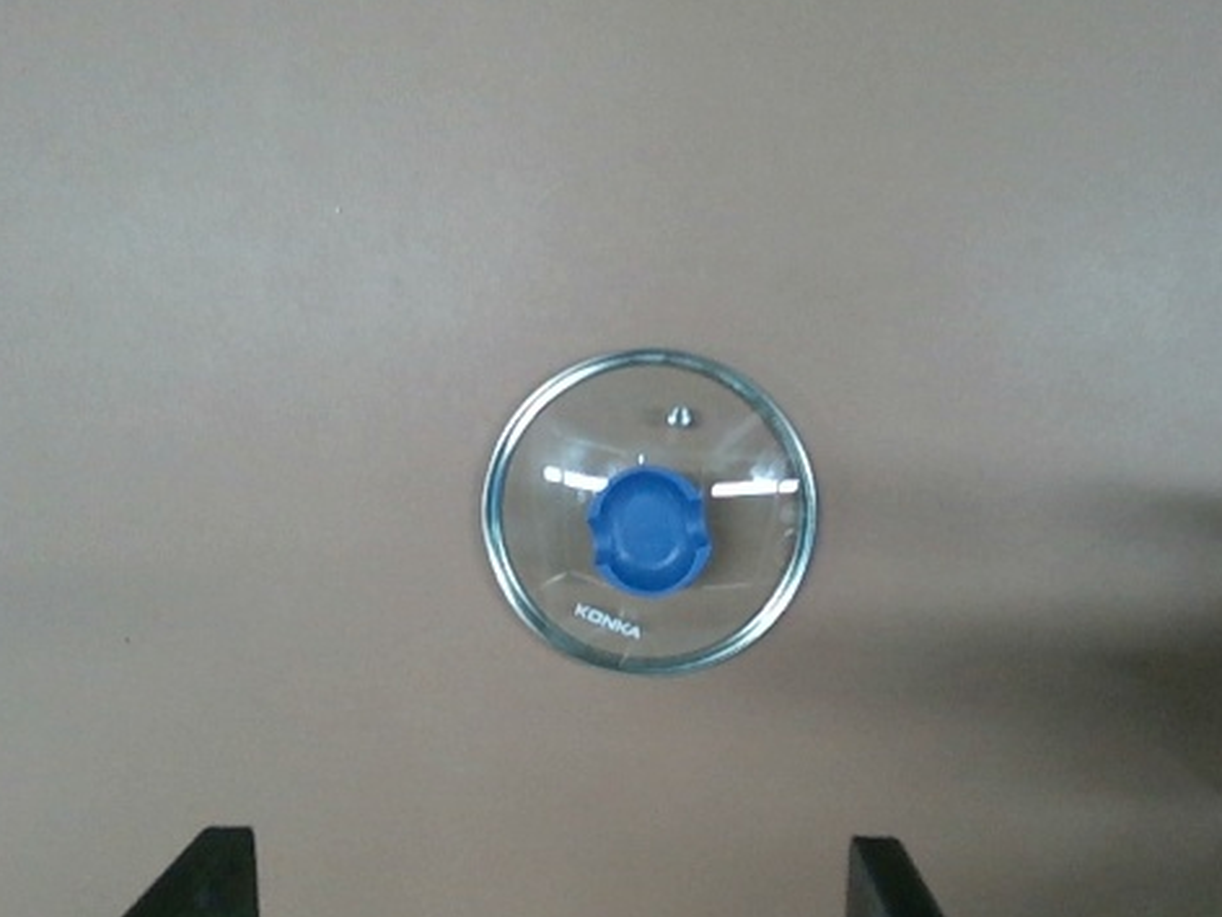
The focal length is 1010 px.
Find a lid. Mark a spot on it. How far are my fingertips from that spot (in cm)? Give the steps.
Where the fingertips would meet: at (553, 893), depth ~ 16.4 cm
Lid: at (648, 511), depth ~ 46.9 cm
Ahead = object depth - fingertip depth = 46.9 - 16.4 = 30.5 cm
Right of the fingertips ~ 2.5 cm
Down from the fingertips ~ -6.3 cm
Total distance = sqrt(ahead**2 + right**2 + down**2) = sqrt(30.5**2 + 2.5**2 + (-6.3)**2) = 31.2 cm
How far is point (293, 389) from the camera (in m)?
0.526
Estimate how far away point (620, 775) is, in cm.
55.2
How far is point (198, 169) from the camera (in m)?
0.512
